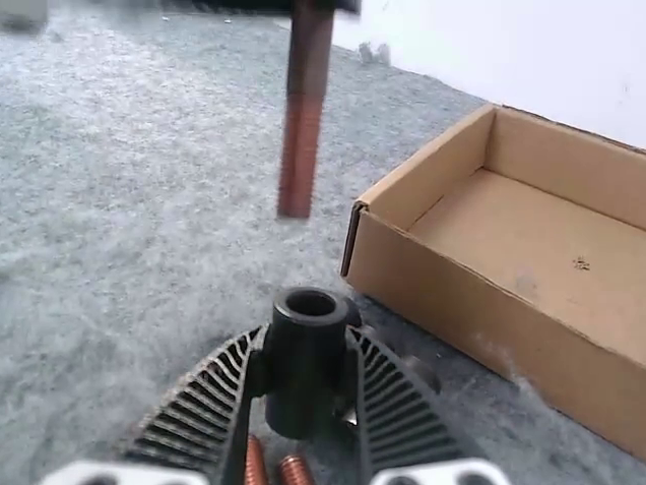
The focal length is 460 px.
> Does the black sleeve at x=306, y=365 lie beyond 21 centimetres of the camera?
no
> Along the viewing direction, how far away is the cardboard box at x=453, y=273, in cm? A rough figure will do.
It's about 17 centimetres away.
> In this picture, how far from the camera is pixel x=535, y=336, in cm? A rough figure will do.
It's 16 centimetres away.
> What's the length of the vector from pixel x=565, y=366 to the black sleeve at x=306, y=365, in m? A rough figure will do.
Straight line: 0.10 metres.
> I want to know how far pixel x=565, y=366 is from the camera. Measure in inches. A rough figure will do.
That's 6 inches.
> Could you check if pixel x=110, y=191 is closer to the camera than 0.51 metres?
yes
